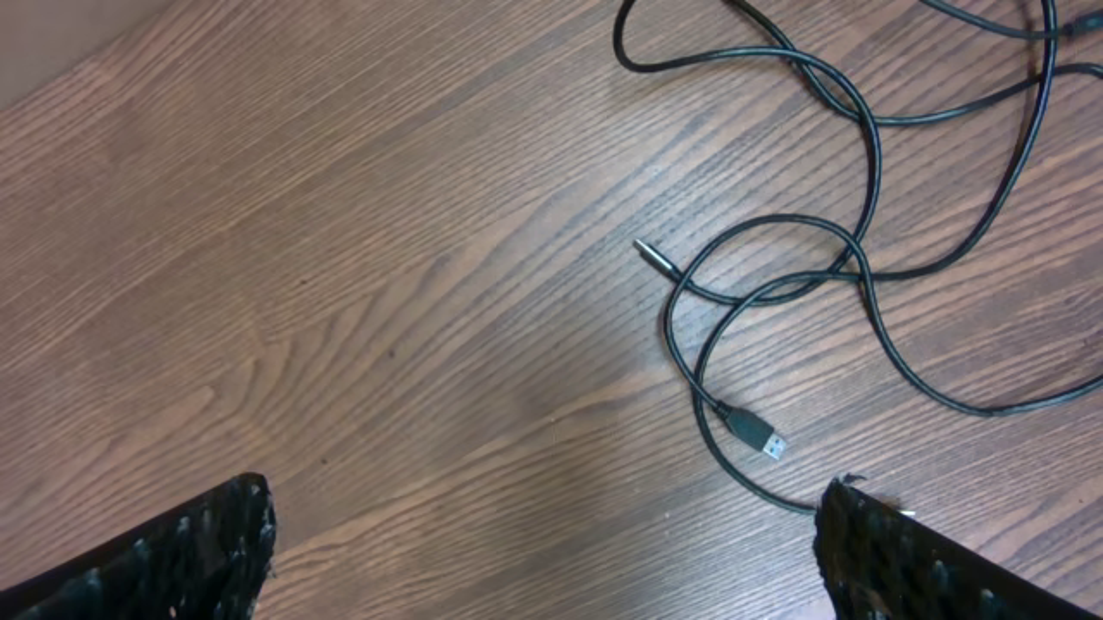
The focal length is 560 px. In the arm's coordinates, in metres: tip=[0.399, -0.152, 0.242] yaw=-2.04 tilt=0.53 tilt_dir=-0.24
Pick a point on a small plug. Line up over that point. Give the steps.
Small plug: at (748, 427)
Spot straight below the gripper: (605, 392)
Offset right in the picture: about 0.083 m
Offset up in the picture: about -0.017 m
Picture right, in the arm's axes = (cos(yaw), sin(yaw)) = (cos(-2.04), sin(-2.04)) = (-0.452, -0.892)
Picture up, in the arm's axes = (-sin(yaw), cos(yaw)) = (0.892, -0.452)
Move = offset right * picture right + offset up * picture up = 0.083 * (-0.452, -0.892) + (-0.017) * (0.892, -0.452) = (-0.053, -0.066) m
Goal = tip + move = (0.399, -0.152) + (-0.053, -0.066) = (0.346, -0.218) m
Length of the move = sqrt((-0.053)^2 + (-0.066)^2) = 0.085 m
Lined up before moving (within 0.02 m)? 0.085 >= 0.02, so no
